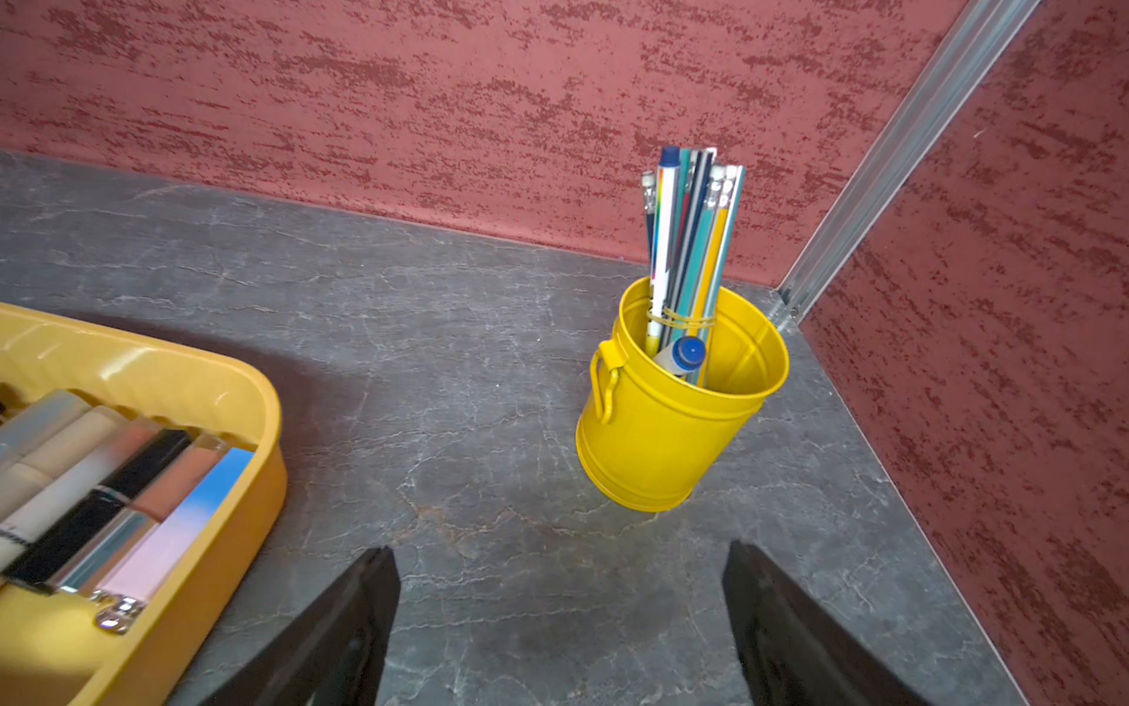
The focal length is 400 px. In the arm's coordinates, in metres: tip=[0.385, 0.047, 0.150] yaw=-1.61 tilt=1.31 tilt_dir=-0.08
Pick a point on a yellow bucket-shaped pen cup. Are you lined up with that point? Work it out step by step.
Yellow bucket-shaped pen cup: pixel (666, 427)
Spot straight below the gripper: (508, 692)
Error right in the picture: about 0.066 m
Error up in the picture: about 0.090 m
Picture right, in the arm's axes = (cos(yaw), sin(yaw)) = (cos(-1.61), sin(-1.61)) = (-0.039, -0.999)
Picture up, in the arm's axes = (-sin(yaw), cos(yaw)) = (0.999, -0.039)
Move = error right * picture right + error up * picture up = 0.066 * (-0.039, -0.999) + 0.090 * (0.999, -0.039) = (0.087, -0.069) m
Target = tip + move = (0.385, 0.047) + (0.087, -0.069) = (0.472, -0.022) m
Distance to move = sqrt(0.087^2 + (-0.069)^2) = 0.111 m
Lined up (within 0.02 m)? 0.111 >= 0.02, so no
